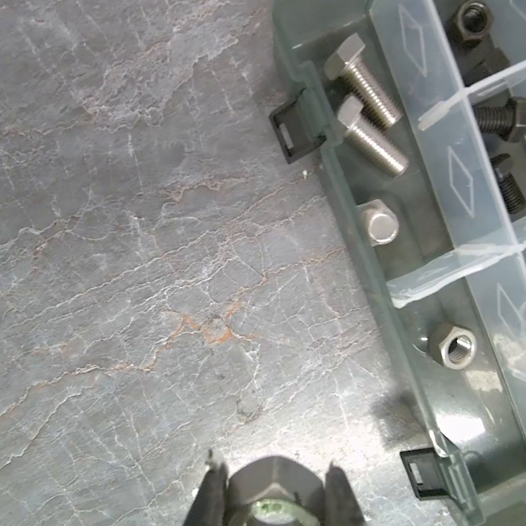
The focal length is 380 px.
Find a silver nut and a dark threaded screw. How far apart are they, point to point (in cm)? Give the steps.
Silver nut: pixel (453, 345), depth ~ 22.6 cm
Dark threaded screw: pixel (506, 122), depth ~ 20.6 cm
Offset across the image ~ 11.8 cm
Depth offset = 22.6 - 20.6 = 2.0 cm
Total distance = sqrt(offset across the image**2 + depth offset**2) = sqrt(11.8**2 + 2.0**2) = 12.0 cm
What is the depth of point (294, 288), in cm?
22.7
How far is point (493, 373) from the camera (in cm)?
23.3
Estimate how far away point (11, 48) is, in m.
0.21
